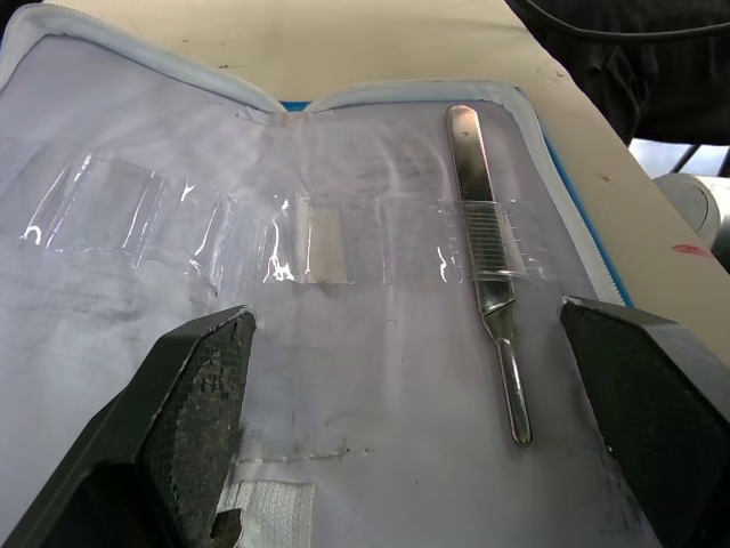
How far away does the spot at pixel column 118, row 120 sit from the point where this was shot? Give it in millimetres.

139 millimetres.

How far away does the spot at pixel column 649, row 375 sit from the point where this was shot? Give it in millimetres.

70 millimetres.

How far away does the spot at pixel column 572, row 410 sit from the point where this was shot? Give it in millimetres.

88 millimetres.

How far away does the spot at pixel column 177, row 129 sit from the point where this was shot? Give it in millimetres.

148 millimetres.

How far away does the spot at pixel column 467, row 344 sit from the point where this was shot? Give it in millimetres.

99 millimetres.

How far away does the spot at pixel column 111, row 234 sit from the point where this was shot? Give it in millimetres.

110 millimetres.

